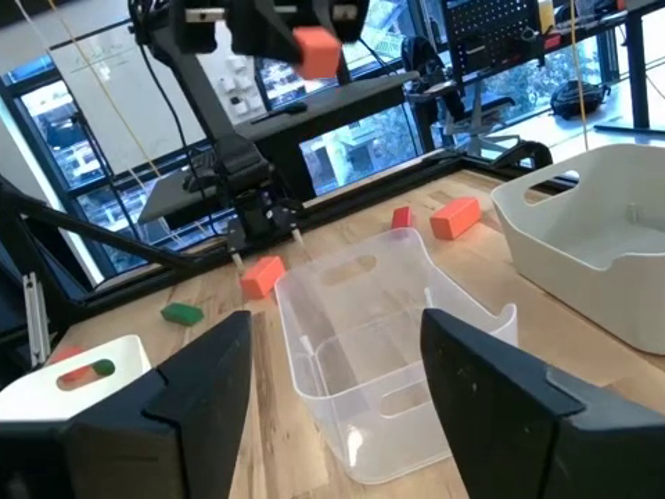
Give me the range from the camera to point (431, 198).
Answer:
0.71 metres
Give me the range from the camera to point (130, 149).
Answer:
3.26 metres
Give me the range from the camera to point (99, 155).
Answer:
3.22 metres
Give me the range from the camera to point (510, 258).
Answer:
0.48 metres
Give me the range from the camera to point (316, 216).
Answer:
0.78 metres
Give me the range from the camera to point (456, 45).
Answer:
2.60 metres
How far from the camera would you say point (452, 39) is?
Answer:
2.60 metres
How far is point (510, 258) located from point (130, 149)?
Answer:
3.34 metres
